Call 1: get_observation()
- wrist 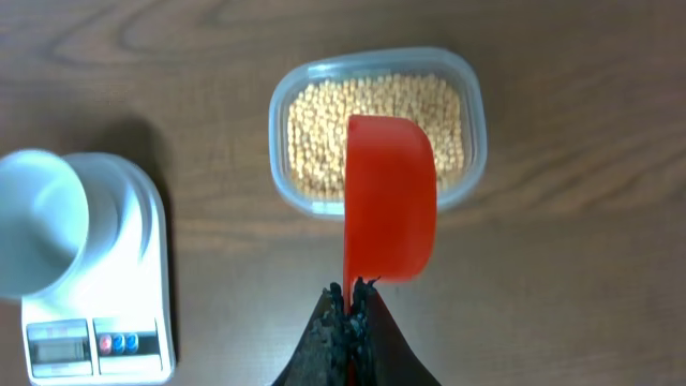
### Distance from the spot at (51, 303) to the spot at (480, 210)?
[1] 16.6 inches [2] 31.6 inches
1

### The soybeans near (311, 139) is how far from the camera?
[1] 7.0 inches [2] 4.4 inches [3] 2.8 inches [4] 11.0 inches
4

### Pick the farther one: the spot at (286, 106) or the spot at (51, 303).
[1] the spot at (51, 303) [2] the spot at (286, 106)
1

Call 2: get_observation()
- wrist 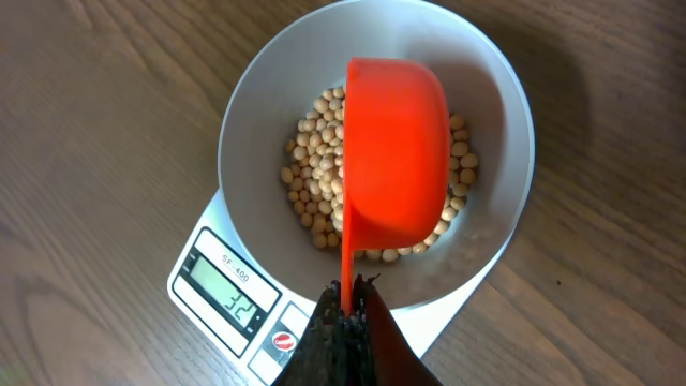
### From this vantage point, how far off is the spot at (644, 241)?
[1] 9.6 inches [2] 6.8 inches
2

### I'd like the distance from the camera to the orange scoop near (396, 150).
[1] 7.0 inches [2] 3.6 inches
2

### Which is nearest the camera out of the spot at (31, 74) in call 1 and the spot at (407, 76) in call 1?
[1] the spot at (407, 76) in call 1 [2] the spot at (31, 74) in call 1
1

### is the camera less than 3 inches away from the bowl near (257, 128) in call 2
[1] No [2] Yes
1

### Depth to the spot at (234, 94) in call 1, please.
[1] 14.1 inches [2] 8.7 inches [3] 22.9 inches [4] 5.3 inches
1

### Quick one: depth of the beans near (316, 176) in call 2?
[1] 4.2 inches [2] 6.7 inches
2

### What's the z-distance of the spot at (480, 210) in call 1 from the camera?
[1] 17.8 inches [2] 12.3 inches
2

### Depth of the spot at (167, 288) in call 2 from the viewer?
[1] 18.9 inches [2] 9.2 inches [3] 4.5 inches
2

